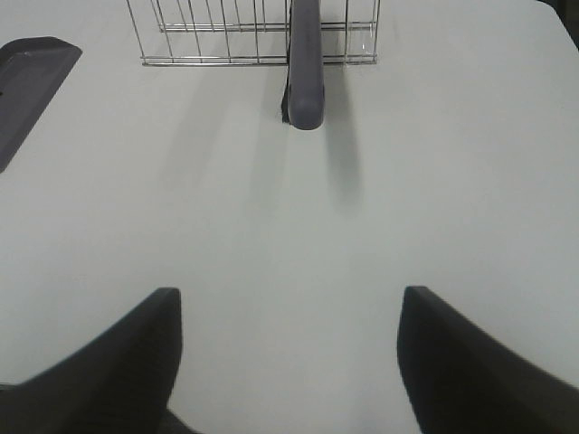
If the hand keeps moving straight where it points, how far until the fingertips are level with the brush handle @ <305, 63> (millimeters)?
About 272 mm.

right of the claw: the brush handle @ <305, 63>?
Yep.

